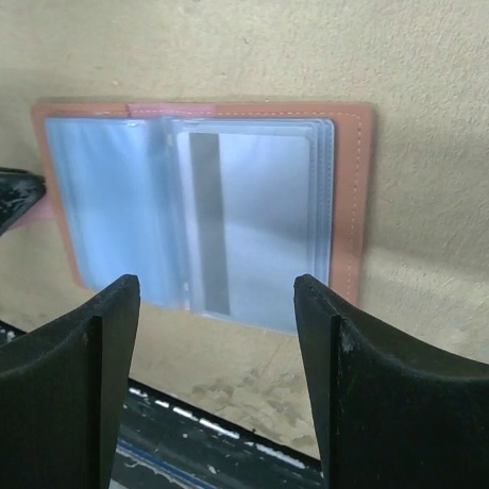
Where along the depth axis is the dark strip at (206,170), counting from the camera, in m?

0.173m

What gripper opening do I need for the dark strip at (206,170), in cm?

1.2cm

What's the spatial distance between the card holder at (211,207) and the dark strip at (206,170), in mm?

16mm

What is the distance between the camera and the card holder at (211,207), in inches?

7.0in

